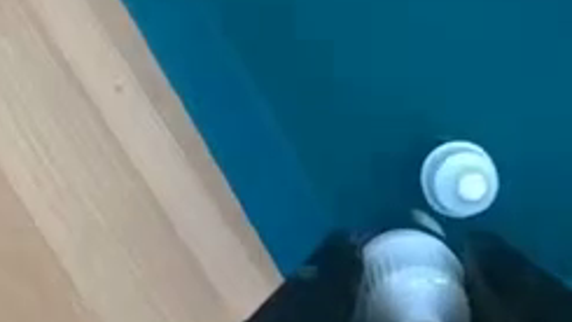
the white cap located at (461, 180) breadth: 1.8 centimeters
camera-to-white cap located at (461, 180) distance: 17.7 centimeters
